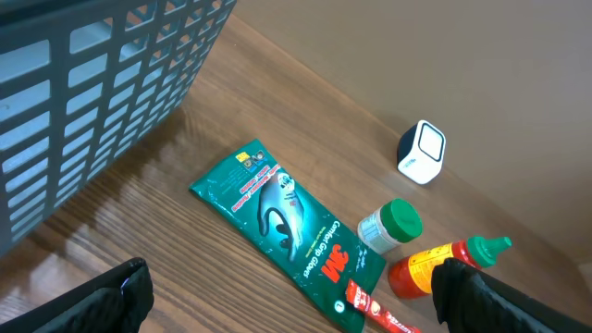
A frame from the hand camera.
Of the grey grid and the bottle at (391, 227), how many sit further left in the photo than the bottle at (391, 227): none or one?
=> one
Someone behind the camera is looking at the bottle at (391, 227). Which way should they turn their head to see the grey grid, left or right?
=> left
